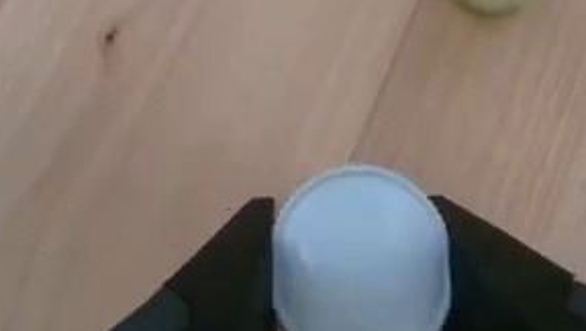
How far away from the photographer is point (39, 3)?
0.501 feet

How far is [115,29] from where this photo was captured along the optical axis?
0.151 m

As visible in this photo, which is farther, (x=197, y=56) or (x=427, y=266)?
(x=197, y=56)

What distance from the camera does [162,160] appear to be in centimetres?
14.7

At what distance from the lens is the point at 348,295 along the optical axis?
0.084 meters

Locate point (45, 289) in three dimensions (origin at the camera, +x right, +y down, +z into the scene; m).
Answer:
(-0.053, 0.026, 0.143)

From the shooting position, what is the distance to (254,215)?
0.333ft

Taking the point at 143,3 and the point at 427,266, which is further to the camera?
the point at 143,3

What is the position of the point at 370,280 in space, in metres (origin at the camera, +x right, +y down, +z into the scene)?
(0.010, 0.014, 0.084)

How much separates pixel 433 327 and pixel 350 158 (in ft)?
0.212

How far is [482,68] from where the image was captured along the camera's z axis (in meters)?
0.146

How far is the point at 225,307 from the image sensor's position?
0.071 meters

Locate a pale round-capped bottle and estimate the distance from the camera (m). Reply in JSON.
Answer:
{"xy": [356, 262], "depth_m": 0.085}

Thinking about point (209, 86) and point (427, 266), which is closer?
point (427, 266)

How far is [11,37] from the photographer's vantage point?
152mm

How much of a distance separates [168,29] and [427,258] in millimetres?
90

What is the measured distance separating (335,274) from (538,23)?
0.092 meters

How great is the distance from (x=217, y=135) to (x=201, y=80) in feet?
0.043
